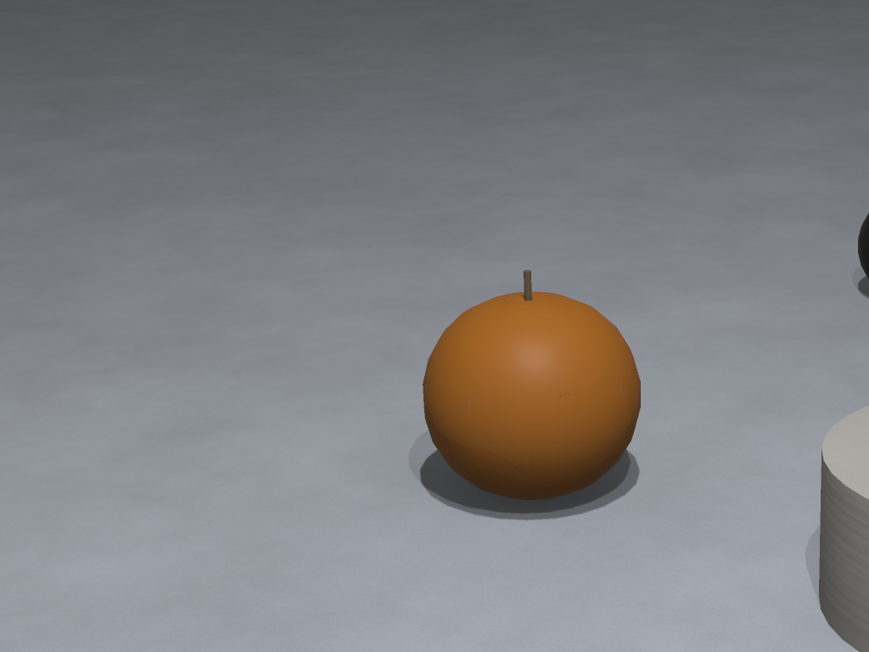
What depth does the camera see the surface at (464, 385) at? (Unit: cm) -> 62.9cm
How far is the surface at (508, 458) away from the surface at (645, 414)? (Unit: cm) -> 11.5cm
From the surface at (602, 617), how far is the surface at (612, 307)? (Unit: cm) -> 29.2cm
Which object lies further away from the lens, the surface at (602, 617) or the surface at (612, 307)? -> the surface at (612, 307)
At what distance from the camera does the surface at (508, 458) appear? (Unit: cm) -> 62.7cm
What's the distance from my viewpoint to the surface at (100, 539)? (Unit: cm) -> 64.4cm
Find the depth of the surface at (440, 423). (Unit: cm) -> 63.9cm
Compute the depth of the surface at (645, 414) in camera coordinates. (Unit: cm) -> 72.7cm
